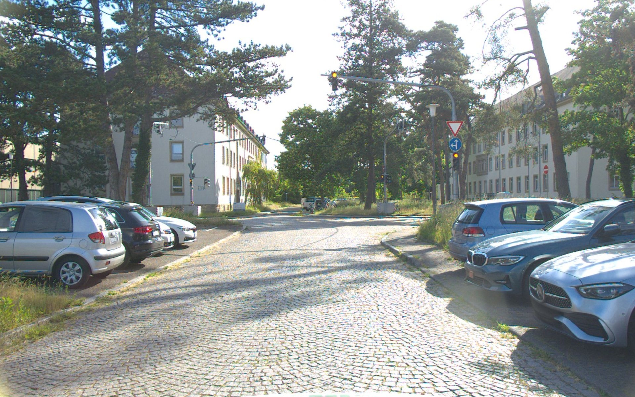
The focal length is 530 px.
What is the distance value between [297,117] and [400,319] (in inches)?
2464

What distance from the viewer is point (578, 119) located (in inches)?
1395

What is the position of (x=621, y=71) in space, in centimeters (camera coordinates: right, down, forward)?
(1850, -727, 3301)

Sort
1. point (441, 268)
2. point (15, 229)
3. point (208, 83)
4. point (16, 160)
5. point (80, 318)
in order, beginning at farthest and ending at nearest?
point (16, 160) → point (208, 83) → point (441, 268) → point (15, 229) → point (80, 318)

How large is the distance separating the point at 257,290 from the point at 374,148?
140 ft

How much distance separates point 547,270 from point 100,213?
8344 mm

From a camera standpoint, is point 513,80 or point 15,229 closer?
point 15,229

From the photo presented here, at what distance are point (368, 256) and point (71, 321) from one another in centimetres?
874

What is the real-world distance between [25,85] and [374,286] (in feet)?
68.2

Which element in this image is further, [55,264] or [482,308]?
[55,264]

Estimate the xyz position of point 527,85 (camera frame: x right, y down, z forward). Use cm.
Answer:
(1137, -580, 2970)

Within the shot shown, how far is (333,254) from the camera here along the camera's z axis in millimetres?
15166

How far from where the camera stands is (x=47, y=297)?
7941mm

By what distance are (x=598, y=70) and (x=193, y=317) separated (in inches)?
1476

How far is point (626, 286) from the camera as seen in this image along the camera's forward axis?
516cm

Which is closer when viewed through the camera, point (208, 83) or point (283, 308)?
point (283, 308)

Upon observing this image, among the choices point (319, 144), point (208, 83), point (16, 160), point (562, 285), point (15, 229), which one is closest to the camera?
point (562, 285)

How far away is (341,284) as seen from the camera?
9.78 meters

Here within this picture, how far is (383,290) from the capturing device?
9.22m

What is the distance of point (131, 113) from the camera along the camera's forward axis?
25.6 meters

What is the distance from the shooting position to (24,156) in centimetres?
5545

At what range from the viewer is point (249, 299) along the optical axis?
8341mm

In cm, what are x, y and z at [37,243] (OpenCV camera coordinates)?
(-508, 83, 952)
